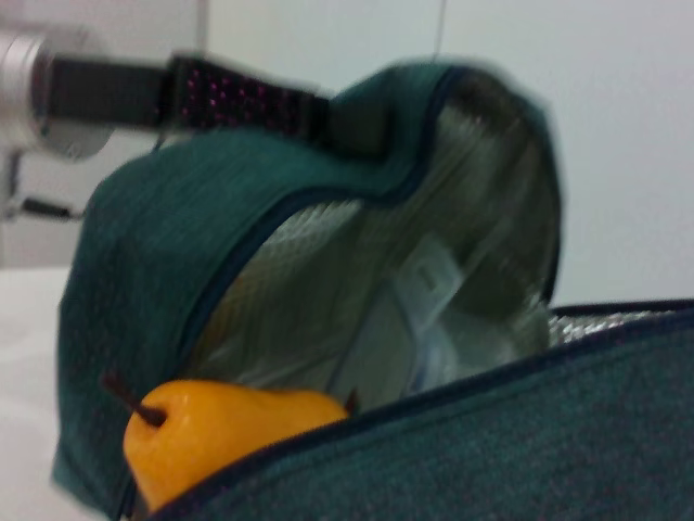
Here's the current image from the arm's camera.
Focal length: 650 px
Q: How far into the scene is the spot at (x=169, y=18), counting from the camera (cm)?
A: I'd say 127.0 cm.
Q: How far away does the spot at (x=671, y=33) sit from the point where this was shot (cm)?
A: 40.5 cm.
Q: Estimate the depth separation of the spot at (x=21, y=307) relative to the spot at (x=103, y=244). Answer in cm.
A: About 39.4 cm further away.
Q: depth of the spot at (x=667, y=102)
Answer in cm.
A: The spot at (x=667, y=102) sits about 41.2 cm away.
